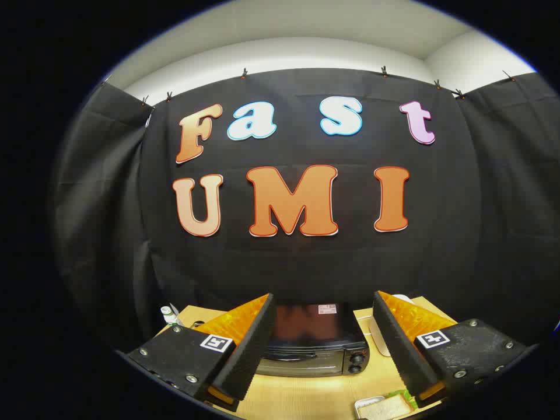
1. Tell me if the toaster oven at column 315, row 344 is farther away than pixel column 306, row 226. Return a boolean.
false
